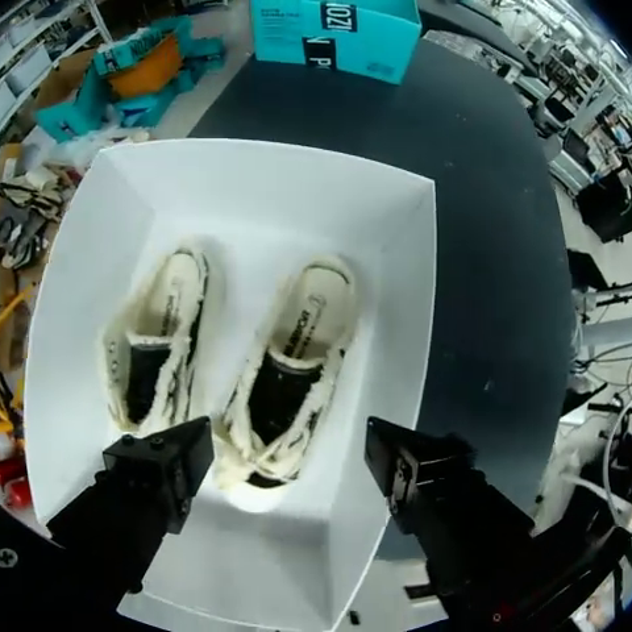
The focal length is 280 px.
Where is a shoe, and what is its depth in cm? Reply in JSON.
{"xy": [263, 431], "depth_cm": 22.0}
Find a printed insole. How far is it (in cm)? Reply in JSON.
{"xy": [316, 315], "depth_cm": 26.3}
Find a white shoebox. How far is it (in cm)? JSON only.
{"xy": [267, 207], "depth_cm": 26.5}
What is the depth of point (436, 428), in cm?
28.1
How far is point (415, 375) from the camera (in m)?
0.16
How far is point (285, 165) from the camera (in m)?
0.19
